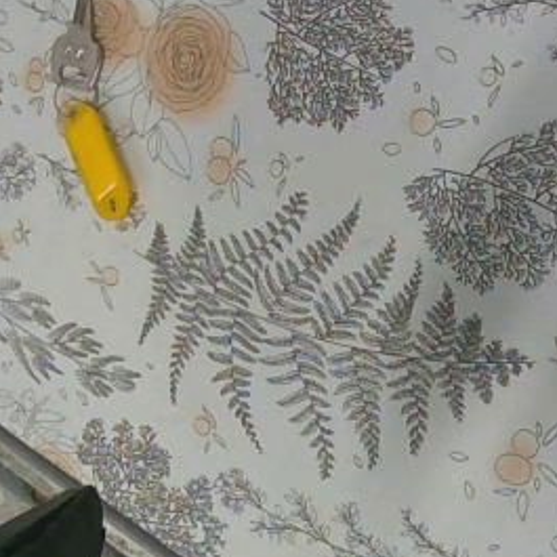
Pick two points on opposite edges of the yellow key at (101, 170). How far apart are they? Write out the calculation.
Real size: about 5.0 cm
Endpoints: (73, 103), (121, 217)
Apparent size = sqrt((121 - 73)^2 + (217 - 103)^2) = 124 px
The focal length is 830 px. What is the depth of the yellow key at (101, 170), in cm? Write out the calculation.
Depth = focal length * real size / apparent size = 830 * 5.0 / 124 = 33.5 cm
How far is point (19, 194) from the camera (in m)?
0.353
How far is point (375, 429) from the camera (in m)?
0.303
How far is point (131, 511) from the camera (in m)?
0.354
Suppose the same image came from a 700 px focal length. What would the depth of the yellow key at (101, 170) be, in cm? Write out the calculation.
Depth = focal length * real size / apparent size = 700 * 5.0 / 124 = 28.2 cm
